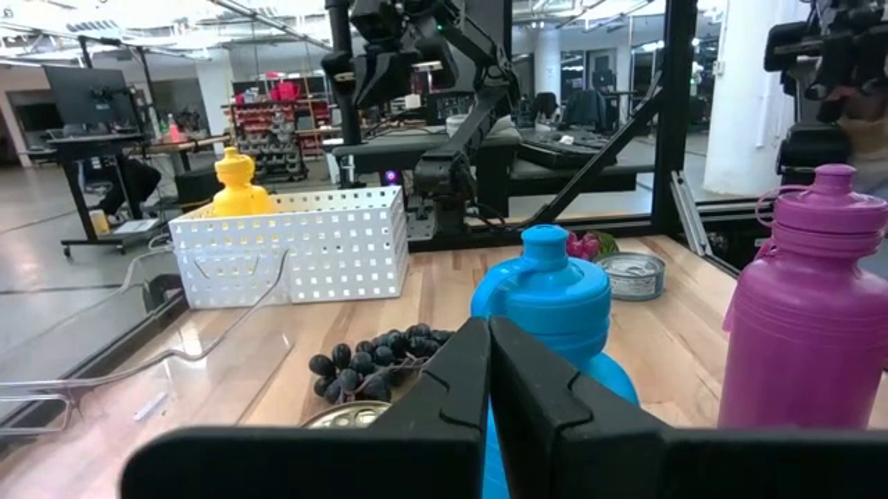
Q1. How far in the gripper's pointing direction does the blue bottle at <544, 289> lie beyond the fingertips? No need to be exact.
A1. The blue bottle at <544, 289>: 6 centimeters.

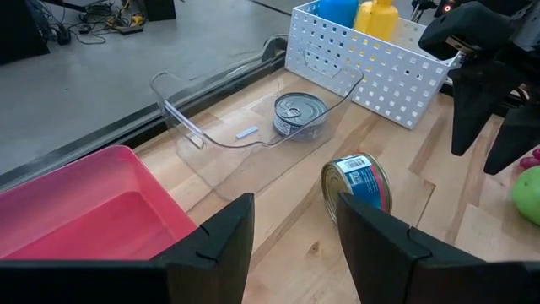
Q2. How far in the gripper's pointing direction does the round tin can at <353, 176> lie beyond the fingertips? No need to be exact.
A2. The round tin can at <353, 176>: 16 centimeters.

